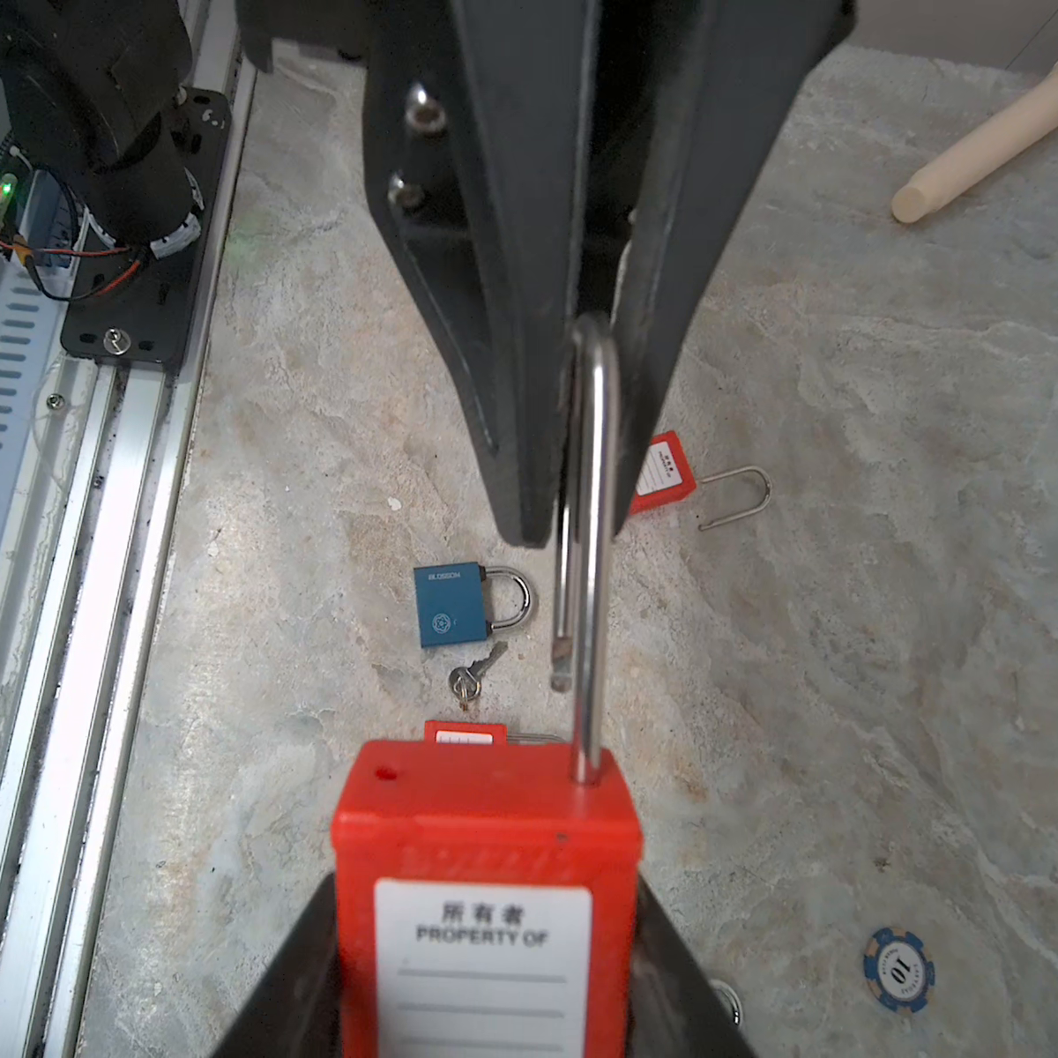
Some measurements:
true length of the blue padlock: 7.2 centimetres
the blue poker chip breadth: 4.2 centimetres
